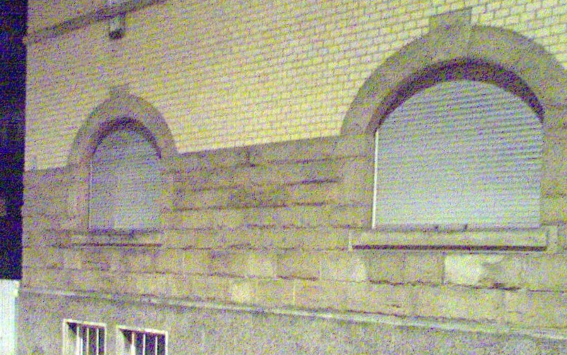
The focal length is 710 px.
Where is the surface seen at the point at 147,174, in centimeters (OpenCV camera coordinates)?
(-181, -4, 938)

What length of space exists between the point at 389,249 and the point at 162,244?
318cm

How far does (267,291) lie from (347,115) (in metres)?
2.00

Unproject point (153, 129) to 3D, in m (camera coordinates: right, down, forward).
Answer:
(-1.67, -0.60, 9.10)

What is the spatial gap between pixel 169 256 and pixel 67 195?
7.57 feet

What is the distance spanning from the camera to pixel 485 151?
6686 mm

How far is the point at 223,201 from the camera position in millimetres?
8206

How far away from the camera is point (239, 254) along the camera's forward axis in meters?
7.98

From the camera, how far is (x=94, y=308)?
9.34 meters

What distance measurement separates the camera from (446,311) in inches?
254

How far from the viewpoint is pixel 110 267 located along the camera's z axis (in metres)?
9.34

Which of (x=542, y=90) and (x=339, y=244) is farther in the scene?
(x=339, y=244)

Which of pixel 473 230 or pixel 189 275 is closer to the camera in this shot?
pixel 473 230

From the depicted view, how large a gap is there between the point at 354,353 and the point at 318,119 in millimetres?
2385

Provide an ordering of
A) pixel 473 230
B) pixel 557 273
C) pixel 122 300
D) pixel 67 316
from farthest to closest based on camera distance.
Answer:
1. pixel 67 316
2. pixel 122 300
3. pixel 473 230
4. pixel 557 273

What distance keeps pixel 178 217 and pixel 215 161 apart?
88cm

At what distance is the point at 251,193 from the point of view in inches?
314

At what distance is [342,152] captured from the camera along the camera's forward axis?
7.31m

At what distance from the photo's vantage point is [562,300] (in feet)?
19.3

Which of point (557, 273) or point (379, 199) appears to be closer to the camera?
point (557, 273)

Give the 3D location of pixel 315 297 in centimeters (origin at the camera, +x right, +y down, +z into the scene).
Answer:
(33, 121, 734)

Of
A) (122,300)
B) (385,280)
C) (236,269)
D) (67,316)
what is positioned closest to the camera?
(385,280)

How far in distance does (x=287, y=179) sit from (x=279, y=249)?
730 millimetres
